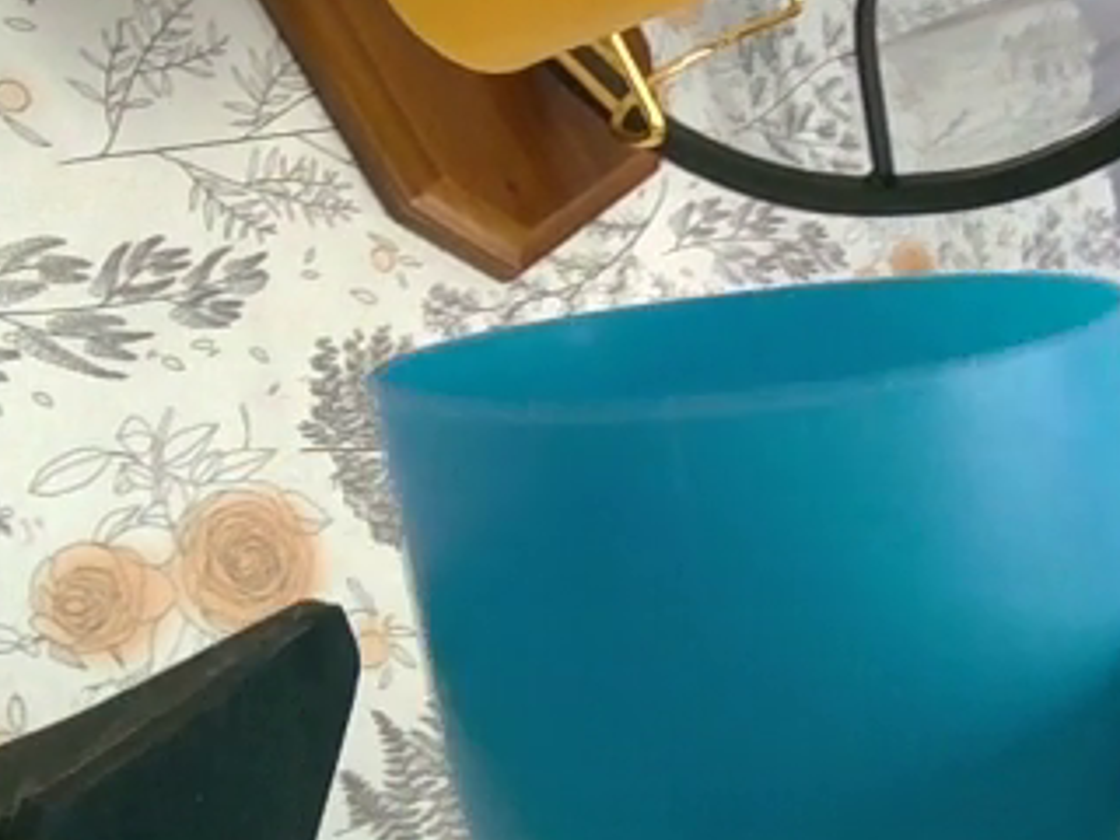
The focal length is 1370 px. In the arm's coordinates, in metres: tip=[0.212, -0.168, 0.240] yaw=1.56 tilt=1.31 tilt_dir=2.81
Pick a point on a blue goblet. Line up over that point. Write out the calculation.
Blue goblet: pixel (778, 561)
Where the gripper would land: (725, 626)
Offset right in the picture ~ -0.028 m (measured parallel to the ground, though from here the point appears right of the landing spot)
Offset up in the picture ~ -0.001 m
Picture right, in the arm's axes = (cos(yaw), sin(yaw)) = (cos(1.56), sin(1.56)) = (0.011, 1.000)
Picture up, in the arm's axes = (-sin(yaw), cos(yaw)) = (-1.000, 0.011)
Move = offset right * picture right + offset up * picture up = -0.028 * (0.011, 1.000) + (-0.001) * (-1.000, 0.011) = (0.001, -0.028) m
Goal = tip + move = (0.212, -0.168) + (0.001, -0.028) = (0.213, -0.196) m
Length of the move = sqrt(0.001**2 + (-0.028)**2) = 0.028 m
Lined up before moving (within 0.02 m)? 0.028 >= 0.02, so no
